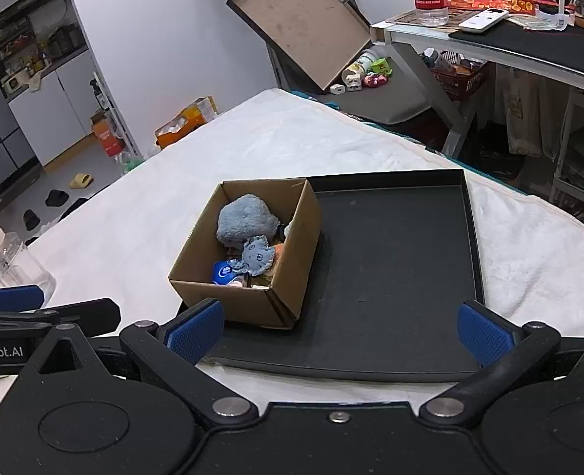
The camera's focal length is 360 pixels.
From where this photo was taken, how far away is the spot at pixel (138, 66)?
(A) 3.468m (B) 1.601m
(B)

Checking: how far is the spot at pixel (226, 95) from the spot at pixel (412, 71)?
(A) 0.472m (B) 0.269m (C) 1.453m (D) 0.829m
(C)

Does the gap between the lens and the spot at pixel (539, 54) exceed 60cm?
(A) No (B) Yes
(A)

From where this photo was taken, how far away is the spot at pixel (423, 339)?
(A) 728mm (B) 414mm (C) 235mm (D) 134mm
(B)

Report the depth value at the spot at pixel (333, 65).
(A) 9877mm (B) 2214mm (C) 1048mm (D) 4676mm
(C)

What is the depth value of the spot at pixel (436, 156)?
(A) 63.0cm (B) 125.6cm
(A)

